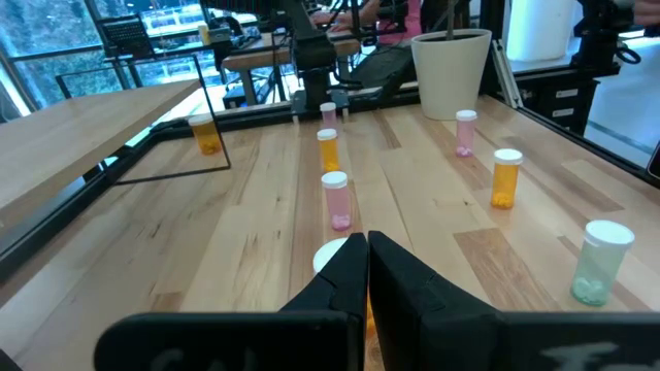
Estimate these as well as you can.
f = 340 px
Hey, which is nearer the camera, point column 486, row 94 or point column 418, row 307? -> point column 418, row 307
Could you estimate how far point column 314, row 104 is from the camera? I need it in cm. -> 71.4
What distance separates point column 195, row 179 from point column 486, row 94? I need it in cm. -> 61.4
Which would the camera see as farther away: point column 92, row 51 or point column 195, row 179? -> point column 92, row 51
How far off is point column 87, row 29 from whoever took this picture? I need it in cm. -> 360.5
